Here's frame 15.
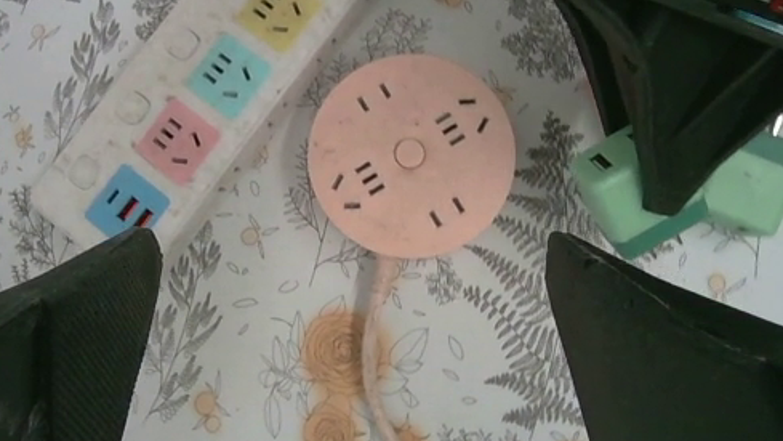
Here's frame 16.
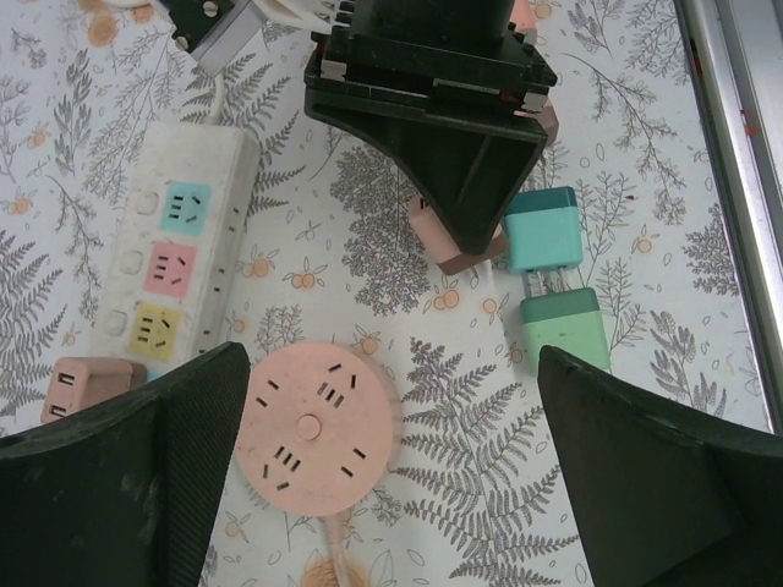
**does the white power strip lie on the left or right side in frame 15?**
Left

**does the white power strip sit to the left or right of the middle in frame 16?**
Left

